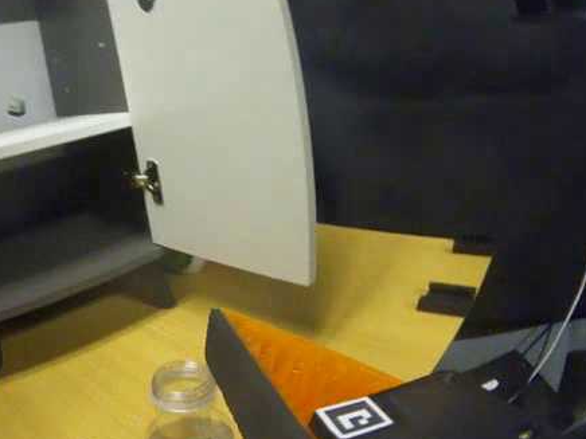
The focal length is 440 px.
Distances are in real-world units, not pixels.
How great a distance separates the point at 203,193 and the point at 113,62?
24.1cm

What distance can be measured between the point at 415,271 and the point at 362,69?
30.01 inches

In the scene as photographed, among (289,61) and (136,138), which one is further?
(136,138)

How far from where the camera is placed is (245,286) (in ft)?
2.240

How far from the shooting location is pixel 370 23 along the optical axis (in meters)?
1.203

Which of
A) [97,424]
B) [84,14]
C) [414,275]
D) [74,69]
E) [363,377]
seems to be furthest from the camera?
[414,275]

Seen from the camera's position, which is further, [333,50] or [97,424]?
[333,50]

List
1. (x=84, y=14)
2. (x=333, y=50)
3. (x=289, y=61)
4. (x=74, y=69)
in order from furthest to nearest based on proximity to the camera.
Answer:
(x=333, y=50)
(x=74, y=69)
(x=84, y=14)
(x=289, y=61)

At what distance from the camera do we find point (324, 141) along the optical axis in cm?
113.6

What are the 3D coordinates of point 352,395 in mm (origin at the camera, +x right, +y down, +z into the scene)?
(22, 55, 112)

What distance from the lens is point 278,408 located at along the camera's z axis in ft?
0.333

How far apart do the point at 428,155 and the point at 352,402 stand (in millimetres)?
1434

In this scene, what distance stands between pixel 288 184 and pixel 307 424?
31.7 centimetres

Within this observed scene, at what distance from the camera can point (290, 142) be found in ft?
1.246

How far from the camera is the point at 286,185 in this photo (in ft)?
1.317

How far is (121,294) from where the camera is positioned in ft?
2.119

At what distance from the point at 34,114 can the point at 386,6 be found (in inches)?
45.56

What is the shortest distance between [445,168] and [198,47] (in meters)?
1.230

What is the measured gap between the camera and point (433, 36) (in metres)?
1.281

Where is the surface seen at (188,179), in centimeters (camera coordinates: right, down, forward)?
(-11.8, -5.2, 47.4)

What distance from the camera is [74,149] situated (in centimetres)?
61.9

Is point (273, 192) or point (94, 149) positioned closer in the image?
point (273, 192)

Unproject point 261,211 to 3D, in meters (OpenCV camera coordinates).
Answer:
(-0.032, -0.009, 0.431)
